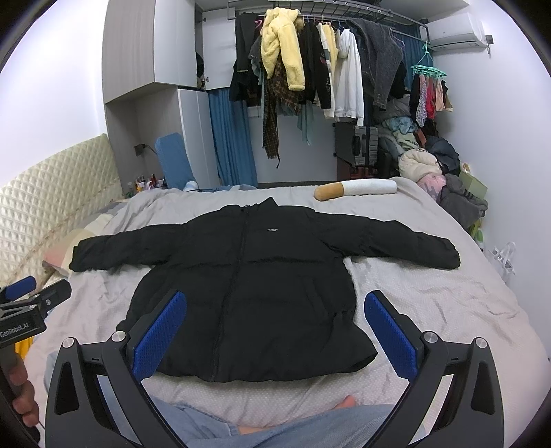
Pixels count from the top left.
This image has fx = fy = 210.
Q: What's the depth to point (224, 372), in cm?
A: 29 centimeters
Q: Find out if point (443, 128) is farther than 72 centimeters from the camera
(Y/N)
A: Y
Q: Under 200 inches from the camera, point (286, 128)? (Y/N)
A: Y
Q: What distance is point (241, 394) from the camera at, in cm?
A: 30 centimeters
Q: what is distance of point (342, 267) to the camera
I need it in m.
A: 0.54 meters
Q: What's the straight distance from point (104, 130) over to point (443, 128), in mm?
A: 2984 millimeters
